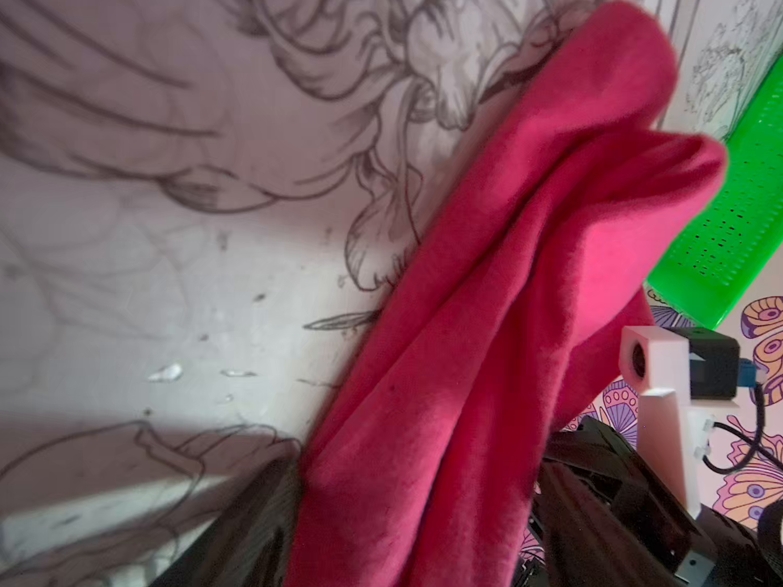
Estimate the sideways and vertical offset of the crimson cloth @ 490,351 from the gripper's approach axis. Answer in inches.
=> Right by 0.7 inches and up by 1.1 inches.
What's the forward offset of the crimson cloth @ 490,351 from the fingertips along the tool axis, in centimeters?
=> 1.7 centimeters.
